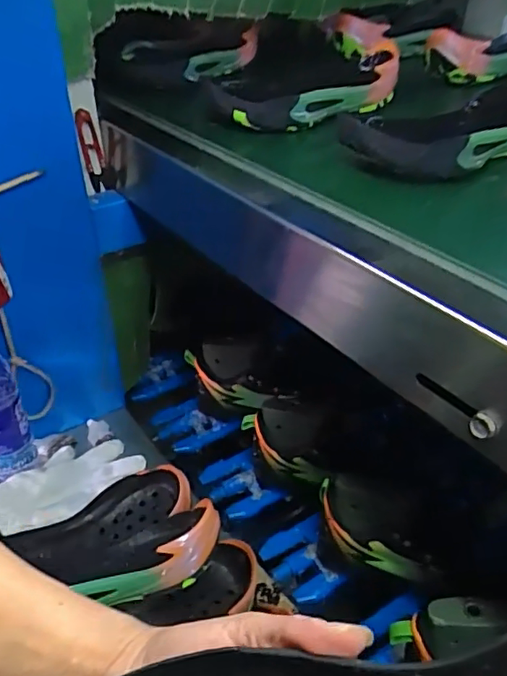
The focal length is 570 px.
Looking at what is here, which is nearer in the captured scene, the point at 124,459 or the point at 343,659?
the point at 343,659

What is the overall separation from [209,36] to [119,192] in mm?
339

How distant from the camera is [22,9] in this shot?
537 millimetres

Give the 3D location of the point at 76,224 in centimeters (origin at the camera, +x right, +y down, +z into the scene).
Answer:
(-20.8, -13.0, 66.7)

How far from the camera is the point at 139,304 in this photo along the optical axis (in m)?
0.82

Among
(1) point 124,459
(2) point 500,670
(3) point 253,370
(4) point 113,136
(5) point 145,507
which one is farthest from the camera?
(3) point 253,370

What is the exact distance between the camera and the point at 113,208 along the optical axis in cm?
67.4

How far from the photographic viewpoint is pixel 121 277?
0.75m

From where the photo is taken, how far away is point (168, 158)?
1.853 feet

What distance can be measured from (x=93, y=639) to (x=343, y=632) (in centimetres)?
12.1

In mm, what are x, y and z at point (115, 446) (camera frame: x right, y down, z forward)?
(-186, 147, 740)

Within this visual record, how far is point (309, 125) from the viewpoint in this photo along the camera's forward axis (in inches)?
24.86

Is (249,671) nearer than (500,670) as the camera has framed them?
No

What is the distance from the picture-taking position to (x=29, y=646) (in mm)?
240

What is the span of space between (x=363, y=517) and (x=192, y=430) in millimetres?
321

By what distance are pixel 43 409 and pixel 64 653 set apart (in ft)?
1.76

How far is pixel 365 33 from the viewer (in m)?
0.88

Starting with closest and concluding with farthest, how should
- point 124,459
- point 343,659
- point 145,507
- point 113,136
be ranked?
point 343,659 → point 145,507 → point 113,136 → point 124,459

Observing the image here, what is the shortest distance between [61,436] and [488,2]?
973mm

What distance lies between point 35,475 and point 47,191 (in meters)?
0.34

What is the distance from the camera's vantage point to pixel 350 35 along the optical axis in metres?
0.86

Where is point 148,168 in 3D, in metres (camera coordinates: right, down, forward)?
(-0.113, -0.178, 0.617)

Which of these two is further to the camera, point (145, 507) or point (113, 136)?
point (113, 136)
